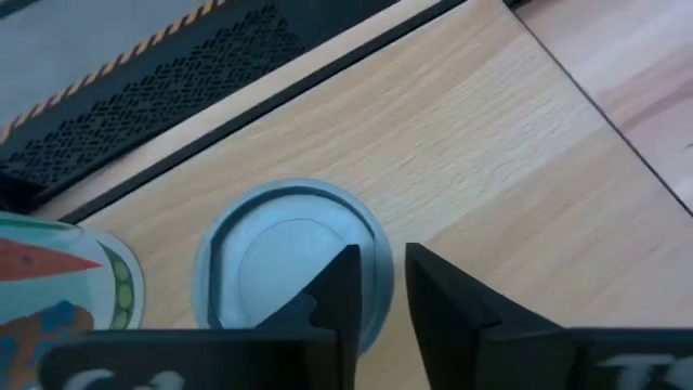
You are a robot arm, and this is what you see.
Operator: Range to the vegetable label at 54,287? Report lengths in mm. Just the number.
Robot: 101
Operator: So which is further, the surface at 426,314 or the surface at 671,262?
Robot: surface at 671,262
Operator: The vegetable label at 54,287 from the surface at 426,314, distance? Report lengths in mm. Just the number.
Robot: 106
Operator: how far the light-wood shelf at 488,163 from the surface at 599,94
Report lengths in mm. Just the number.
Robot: 112
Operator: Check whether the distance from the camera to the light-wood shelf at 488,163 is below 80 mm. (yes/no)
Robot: No
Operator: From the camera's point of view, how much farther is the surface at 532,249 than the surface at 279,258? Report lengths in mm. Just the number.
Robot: 24
